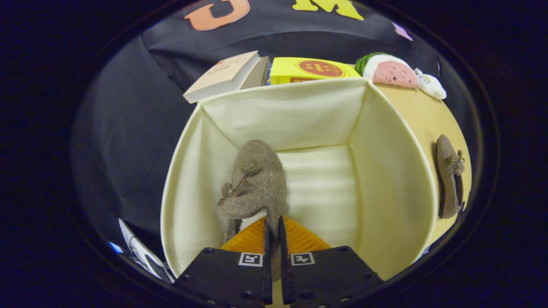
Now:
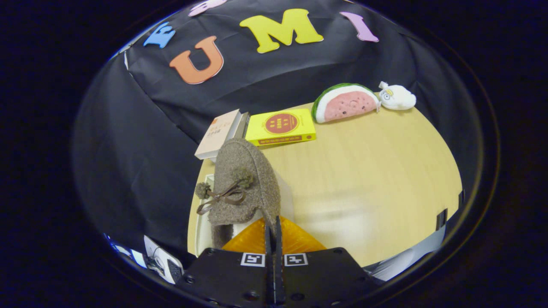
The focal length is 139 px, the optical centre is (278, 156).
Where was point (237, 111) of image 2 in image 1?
[255, 52]
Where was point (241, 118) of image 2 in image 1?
[260, 59]
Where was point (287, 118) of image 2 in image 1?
[328, 66]
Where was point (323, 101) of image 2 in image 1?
[374, 60]
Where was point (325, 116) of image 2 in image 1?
[375, 75]
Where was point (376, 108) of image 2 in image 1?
[413, 88]
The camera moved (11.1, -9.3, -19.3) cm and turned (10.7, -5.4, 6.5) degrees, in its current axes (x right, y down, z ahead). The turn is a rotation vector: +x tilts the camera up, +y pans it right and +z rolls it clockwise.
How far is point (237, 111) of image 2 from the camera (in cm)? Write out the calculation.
In image 1: (255, 52)
Lens distortion: too large to triangulate
Estimated depth ≈ 62.1 cm
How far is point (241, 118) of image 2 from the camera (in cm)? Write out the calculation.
In image 1: (260, 59)
Lens distortion: too large to triangulate
Estimated depth ≈ 62.3 cm
